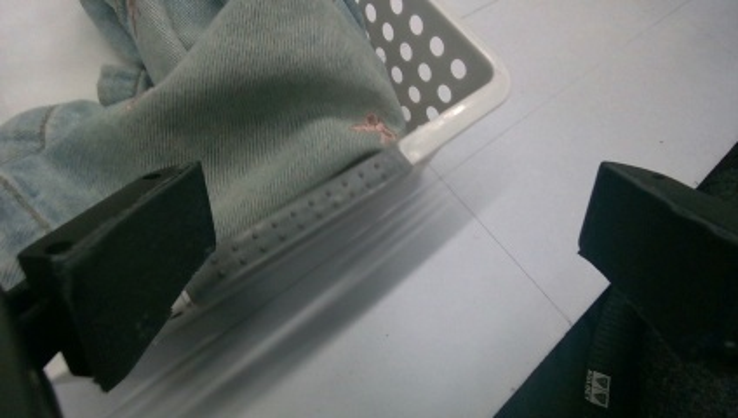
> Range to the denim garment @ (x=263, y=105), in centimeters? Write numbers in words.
Thirteen centimetres
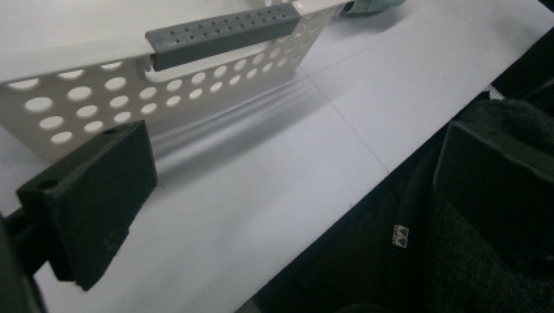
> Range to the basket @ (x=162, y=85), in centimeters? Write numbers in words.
Fifteen centimetres
